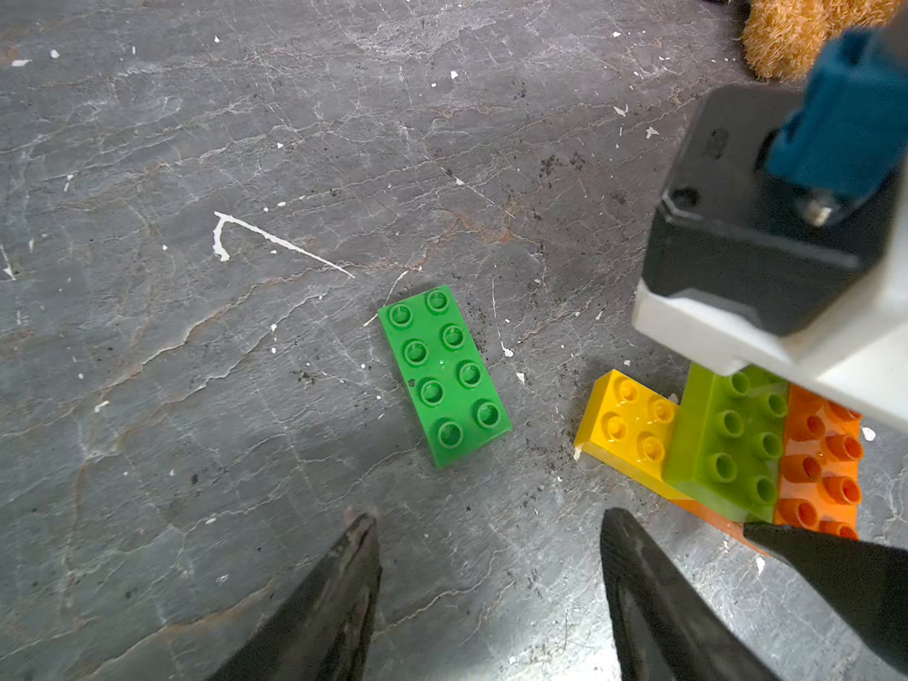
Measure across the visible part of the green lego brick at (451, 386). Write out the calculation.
Actual size ≈ 6.4 cm
Opposite edges: (416, 295), (475, 449)
Size in the image = √((475 - 416)² + (449 - 295)²) = 165 px
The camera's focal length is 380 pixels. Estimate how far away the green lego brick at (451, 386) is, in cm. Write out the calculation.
Depth = focal length · actual size / size in the image = 380 · 6.4 / 165 = 14.7 cm
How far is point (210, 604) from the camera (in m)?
0.128
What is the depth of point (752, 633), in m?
0.155
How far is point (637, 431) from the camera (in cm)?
15.6
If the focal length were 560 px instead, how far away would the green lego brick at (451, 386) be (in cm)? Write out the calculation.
Depth = focal length · actual size / size in the image = 560 · 6.4 / 165 = 21.7 cm
